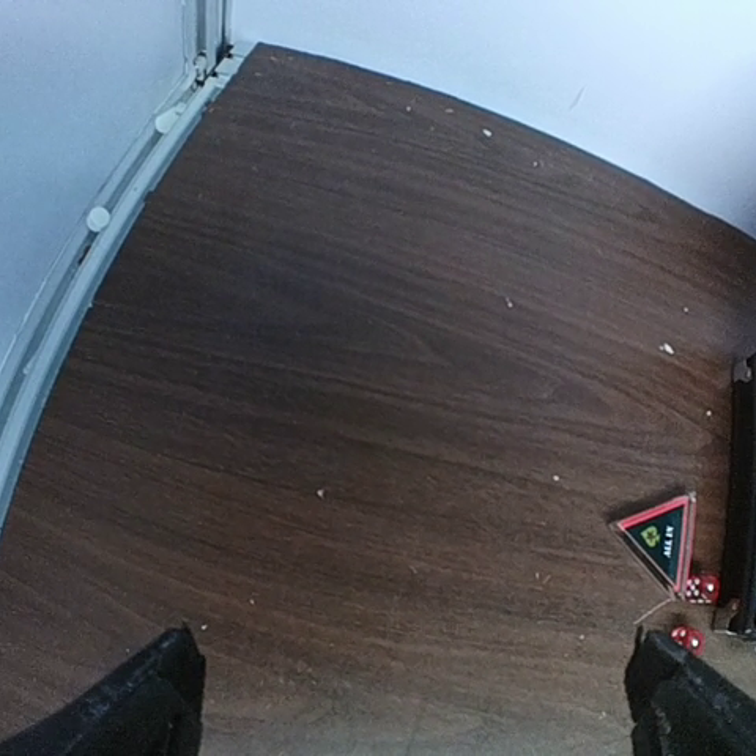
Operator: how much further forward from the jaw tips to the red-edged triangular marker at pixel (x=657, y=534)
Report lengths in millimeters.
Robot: That'd be 166 millimeters.
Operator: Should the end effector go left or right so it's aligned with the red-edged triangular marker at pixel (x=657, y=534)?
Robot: Pretty sure it's right.
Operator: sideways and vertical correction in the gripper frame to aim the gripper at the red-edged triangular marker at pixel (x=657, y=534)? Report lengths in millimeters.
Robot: Move 146 millimeters to the right and 110 millimeters down.
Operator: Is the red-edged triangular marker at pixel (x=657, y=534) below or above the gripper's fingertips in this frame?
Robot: The red-edged triangular marker at pixel (x=657, y=534) appears above the gripper's fingertips in the frame.
